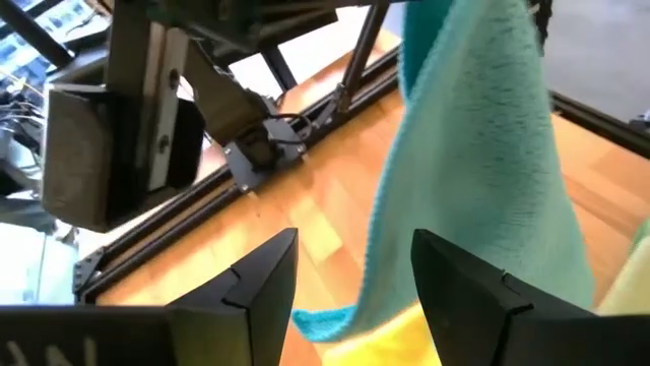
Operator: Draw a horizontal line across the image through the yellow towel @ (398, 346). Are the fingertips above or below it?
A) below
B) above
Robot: B)
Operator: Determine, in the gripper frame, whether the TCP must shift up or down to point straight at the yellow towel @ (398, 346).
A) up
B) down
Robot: B)
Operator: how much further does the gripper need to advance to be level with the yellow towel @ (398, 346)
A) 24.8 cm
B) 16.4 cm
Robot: B)
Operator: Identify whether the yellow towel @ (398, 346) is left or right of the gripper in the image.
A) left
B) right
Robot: B)
